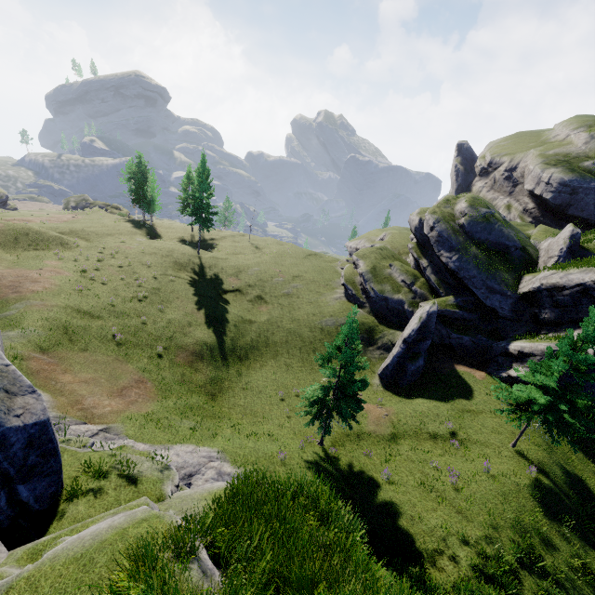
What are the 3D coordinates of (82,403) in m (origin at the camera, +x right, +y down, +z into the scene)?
(-12.80, 6.27, 17.69)

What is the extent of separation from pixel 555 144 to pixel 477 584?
6432 cm

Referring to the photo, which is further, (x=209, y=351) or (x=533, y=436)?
(x=209, y=351)

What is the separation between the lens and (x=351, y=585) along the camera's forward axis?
5219mm

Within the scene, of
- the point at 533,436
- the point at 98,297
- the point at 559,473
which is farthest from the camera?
the point at 98,297

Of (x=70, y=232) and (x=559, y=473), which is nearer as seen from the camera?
(x=559, y=473)

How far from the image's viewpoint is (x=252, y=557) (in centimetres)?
631

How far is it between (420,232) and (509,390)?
936 inches

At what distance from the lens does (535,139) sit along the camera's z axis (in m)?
57.2

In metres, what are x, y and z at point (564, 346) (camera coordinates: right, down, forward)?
(15.50, 2.83, 17.25)

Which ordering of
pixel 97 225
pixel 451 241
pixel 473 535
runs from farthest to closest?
pixel 97 225 → pixel 451 241 → pixel 473 535

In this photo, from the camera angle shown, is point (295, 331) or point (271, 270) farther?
point (271, 270)

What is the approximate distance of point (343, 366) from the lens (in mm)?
17875

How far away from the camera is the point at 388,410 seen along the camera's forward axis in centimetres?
2592

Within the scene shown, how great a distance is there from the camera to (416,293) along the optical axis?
120ft

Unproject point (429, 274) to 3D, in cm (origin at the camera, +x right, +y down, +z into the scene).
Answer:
(1610, -279, 3641)

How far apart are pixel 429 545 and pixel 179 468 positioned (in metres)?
13.5

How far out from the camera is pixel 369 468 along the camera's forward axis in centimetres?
2023

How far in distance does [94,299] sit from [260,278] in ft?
74.0

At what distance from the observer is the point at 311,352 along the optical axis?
3397 centimetres

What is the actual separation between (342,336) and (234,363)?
53.7ft

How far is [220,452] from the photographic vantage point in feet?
55.6

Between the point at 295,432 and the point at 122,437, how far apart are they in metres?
11.6
